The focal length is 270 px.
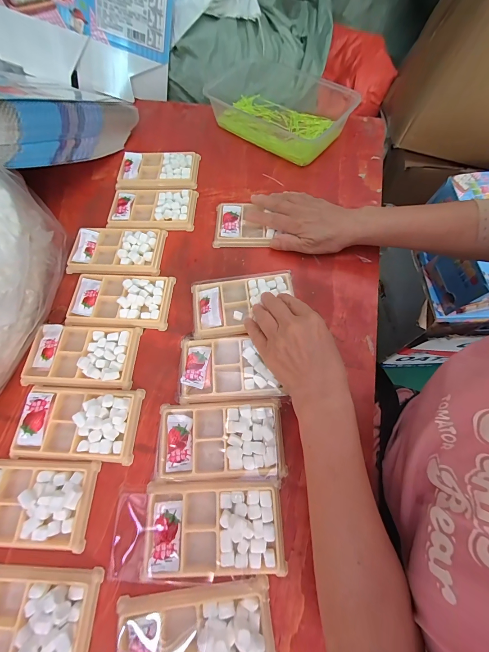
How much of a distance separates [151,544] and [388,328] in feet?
2.76

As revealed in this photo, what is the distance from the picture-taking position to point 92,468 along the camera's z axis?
29.0 cm

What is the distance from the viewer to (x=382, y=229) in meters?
0.34

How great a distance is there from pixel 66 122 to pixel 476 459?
2.016 ft

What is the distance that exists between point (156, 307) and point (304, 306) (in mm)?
196

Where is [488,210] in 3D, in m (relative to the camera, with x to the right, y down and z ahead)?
(0.271, -0.128, 0.299)

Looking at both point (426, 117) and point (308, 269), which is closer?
point (308, 269)

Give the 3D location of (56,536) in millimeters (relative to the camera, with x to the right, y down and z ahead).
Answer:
(-185, 207, 264)

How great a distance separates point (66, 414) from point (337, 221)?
412 millimetres

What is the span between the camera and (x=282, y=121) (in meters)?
0.49

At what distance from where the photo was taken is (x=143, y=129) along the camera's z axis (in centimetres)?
52.2

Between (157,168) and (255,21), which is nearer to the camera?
(157,168)

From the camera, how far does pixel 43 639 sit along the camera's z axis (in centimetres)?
23.0

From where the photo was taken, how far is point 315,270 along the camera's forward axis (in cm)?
38.0

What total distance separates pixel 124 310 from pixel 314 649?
1.288 feet

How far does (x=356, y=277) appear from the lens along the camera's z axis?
37.0cm

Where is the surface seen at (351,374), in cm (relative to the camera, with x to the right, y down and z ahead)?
(12.9, 5.9, 32.2)

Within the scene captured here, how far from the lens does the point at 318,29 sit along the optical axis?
634mm

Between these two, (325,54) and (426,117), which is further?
(426,117)

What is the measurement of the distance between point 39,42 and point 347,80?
78.4 cm

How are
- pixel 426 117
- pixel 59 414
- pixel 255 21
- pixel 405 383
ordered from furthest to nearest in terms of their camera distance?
1. pixel 405 383
2. pixel 426 117
3. pixel 255 21
4. pixel 59 414

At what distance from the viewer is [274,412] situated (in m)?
0.30

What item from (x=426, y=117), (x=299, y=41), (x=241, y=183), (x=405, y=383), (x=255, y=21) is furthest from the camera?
(x=405, y=383)
